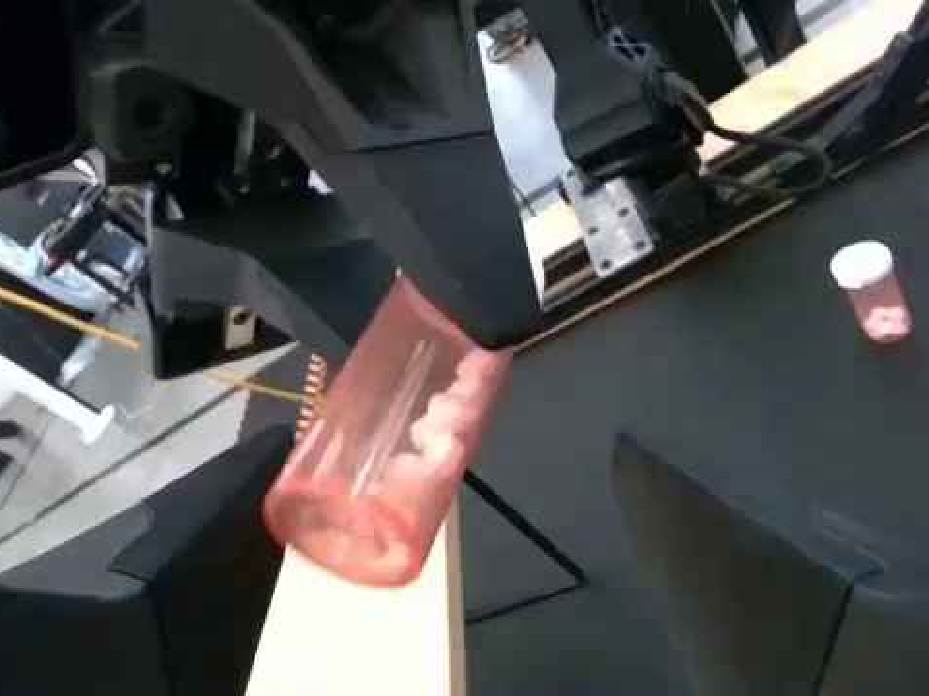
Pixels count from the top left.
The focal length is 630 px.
[INFO] the white cap distance (gripper tips): 34.0 cm.
[INFO] left/right shift for the pink bottle at [357, 505]: 1.5 cm left.
[INFO] camera range to the pink bottle at [357, 505]: 8.0 cm.
